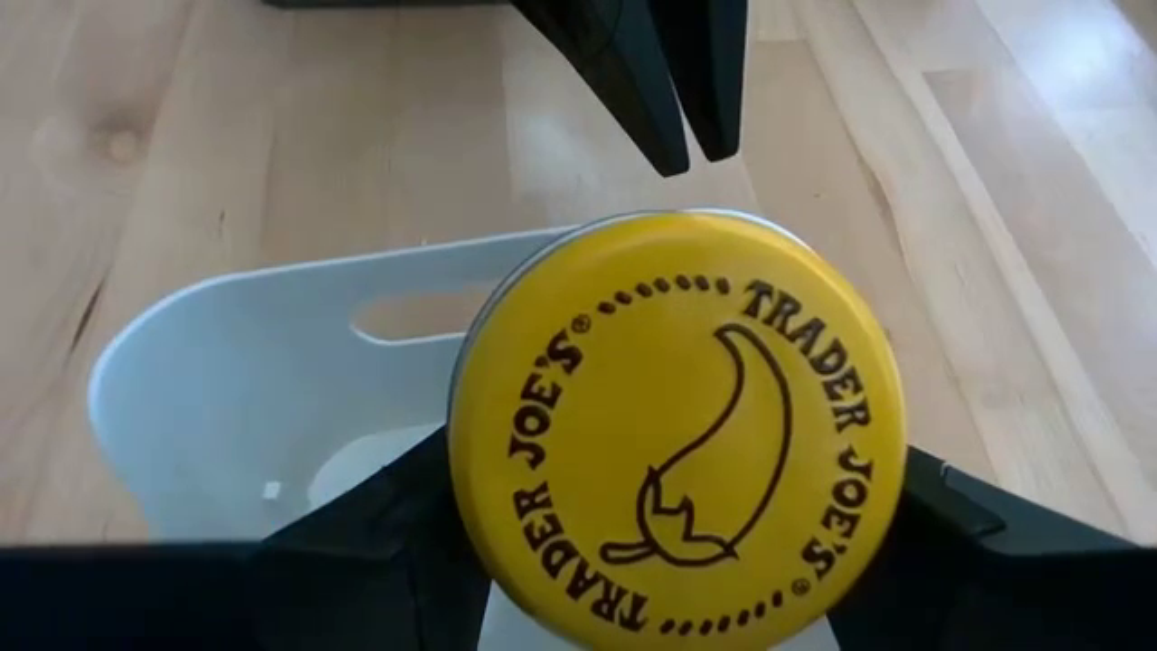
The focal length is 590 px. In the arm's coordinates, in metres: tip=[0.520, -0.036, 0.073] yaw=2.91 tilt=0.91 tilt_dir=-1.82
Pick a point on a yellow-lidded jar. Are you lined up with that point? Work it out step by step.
Yellow-lidded jar: pixel (673, 425)
Going straight down, the gripper lands at: (631, 420)
Error right in the picture ≈ -0.001 m
Error up in the picture ≈ -0.017 m
Picture right, in the arm's axes = (cos(yaw), sin(yaw)) = (cos(2.91), sin(2.91)) = (-0.973, 0.230)
Picture up, in the arm's axes = (-sin(yaw), cos(yaw)) = (-0.230, -0.973)
Move = error right × picture right + error up × picture up = -0.001 × (-0.973, 0.230) + (-0.017) × (-0.230, -0.973) = (0.005, 0.016) m
New position = tip + move = (0.520, -0.036) + (0.005, 0.016) = (0.525, -0.020) m
Length of the move = √(0.005² + 0.016²) = 0.017 m
Lined up (within 0.02 m)? 0.017 < 0.02, so yes
